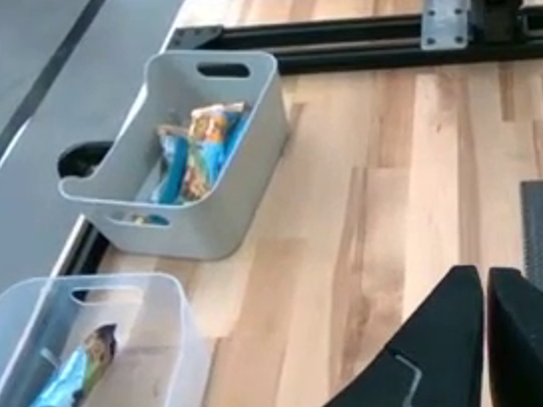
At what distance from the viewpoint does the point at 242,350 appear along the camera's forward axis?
0.518 metres

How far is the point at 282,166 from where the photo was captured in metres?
0.638

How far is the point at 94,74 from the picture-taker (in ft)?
7.899

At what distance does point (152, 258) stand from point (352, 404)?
21.73 inches

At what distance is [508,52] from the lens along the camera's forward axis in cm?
64.7

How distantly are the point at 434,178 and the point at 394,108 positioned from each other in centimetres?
10.8

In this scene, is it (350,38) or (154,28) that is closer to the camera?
(350,38)

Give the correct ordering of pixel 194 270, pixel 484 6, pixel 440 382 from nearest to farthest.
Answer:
pixel 440 382 → pixel 194 270 → pixel 484 6

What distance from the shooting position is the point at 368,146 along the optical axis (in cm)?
62.6

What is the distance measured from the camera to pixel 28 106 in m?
2.374

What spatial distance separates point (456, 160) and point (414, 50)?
15.9 centimetres

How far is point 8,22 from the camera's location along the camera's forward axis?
280.7 cm

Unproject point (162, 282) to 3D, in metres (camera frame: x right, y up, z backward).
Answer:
(-0.087, -0.066, -0.579)

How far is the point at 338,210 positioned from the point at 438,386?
52.0 cm

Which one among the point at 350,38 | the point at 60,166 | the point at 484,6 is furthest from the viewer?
the point at 350,38

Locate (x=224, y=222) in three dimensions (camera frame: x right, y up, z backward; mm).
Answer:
(-36, -15, -558)

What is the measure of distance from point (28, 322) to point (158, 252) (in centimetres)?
11.1

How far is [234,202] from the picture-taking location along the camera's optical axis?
22.13 inches

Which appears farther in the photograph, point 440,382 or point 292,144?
point 292,144

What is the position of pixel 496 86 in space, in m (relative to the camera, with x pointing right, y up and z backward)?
(0.228, 0.120, -0.631)

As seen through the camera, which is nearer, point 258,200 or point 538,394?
point 538,394

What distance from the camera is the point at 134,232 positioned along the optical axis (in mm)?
582

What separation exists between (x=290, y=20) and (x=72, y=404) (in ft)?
1.649
